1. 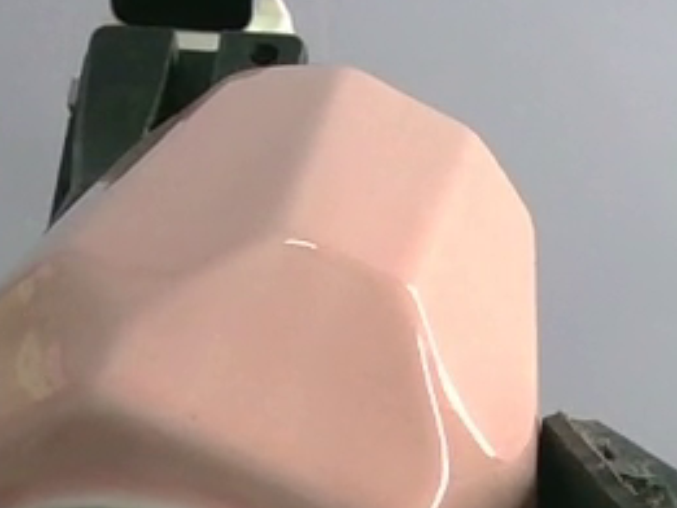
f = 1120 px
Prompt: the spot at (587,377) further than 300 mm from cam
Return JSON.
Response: {"estimate": true}

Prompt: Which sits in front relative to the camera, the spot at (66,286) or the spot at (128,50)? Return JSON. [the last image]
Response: {"estimate": "spot at (66,286)"}

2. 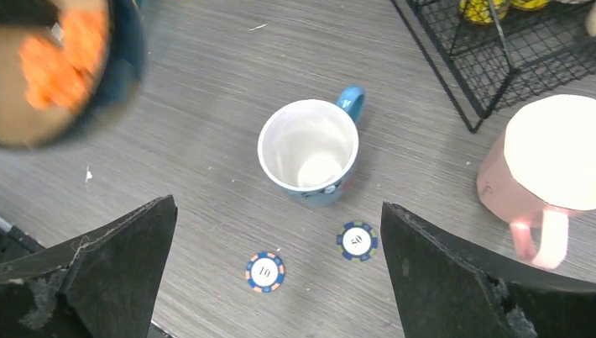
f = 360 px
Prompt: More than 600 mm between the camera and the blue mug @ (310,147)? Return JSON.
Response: {"estimate": false}

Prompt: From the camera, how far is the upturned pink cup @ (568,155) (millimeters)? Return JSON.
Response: {"estimate_mm": 257}

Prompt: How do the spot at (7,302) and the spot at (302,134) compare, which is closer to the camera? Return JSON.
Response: {"estimate": "spot at (7,302)"}

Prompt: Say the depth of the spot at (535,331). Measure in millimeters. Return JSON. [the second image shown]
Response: {"estimate_mm": 61}

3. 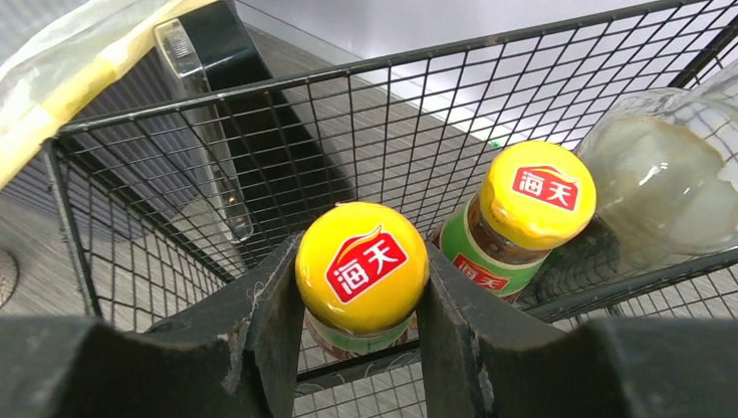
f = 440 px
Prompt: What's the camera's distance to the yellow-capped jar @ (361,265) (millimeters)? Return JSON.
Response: {"estimate_mm": 108}

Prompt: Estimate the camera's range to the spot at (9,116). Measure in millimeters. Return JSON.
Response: {"estimate_mm": 161}

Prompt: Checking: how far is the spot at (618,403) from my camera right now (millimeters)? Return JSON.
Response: {"estimate_mm": 35}

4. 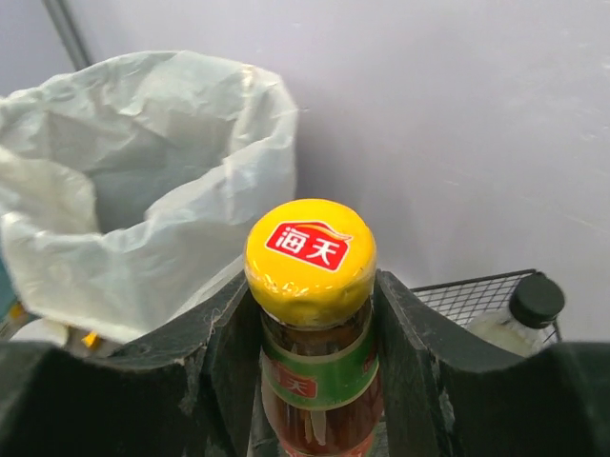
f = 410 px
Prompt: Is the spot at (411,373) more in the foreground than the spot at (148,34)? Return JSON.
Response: {"estimate": true}

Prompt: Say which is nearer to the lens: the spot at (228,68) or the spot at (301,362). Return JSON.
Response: {"estimate": "spot at (301,362)"}

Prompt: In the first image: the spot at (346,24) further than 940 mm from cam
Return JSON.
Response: {"estimate": false}

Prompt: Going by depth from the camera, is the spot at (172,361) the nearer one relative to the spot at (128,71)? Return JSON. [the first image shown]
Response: {"estimate": true}

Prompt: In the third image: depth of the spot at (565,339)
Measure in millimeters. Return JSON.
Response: {"estimate_mm": 41}

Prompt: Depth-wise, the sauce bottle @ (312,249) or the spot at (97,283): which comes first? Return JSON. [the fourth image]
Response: {"estimate": "sauce bottle @ (312,249)"}

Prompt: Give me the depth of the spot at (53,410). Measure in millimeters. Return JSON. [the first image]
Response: {"estimate_mm": 102}

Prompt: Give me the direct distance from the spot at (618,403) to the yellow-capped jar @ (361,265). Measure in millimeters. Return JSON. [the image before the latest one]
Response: {"estimate_mm": 77}

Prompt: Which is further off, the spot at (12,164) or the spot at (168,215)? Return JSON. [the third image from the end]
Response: {"estimate": "spot at (12,164)"}

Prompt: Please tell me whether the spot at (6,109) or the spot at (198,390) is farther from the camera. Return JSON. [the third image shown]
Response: {"estimate": "spot at (6,109)"}

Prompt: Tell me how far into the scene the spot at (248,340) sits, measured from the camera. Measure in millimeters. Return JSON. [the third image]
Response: {"estimate_mm": 74}

